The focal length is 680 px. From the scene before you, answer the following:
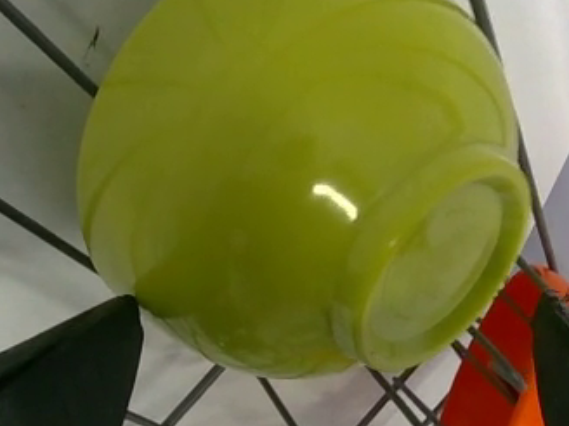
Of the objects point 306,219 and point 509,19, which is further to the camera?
point 509,19

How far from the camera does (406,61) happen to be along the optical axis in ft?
0.412

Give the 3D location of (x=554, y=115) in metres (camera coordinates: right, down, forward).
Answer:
(0.125, -0.046, 0.305)

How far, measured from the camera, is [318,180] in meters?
0.118

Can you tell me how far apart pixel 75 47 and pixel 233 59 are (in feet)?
0.162

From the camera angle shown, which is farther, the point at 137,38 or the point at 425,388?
the point at 425,388

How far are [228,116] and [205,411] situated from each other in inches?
6.32

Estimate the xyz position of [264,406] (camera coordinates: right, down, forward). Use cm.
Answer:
(-0.8, 7.8, 27.6)

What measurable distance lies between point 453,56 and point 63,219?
0.103 metres

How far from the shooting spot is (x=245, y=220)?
0.396ft

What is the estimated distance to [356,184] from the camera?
11.8 centimetres

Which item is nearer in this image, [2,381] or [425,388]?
[2,381]

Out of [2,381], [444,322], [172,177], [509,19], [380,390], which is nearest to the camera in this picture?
[2,381]

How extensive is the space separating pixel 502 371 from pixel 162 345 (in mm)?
117

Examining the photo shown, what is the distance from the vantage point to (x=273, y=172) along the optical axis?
0.118 metres

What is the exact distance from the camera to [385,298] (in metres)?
0.128

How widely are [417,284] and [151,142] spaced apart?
5.8cm

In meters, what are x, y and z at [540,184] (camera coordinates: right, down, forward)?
(0.129, -0.014, 0.332)

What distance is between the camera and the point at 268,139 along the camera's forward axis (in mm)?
119

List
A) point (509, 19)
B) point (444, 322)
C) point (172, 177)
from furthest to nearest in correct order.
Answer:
point (509, 19) → point (444, 322) → point (172, 177)

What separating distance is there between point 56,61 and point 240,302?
70 mm

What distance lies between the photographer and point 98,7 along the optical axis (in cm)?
15.4

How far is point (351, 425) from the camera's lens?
0.315m
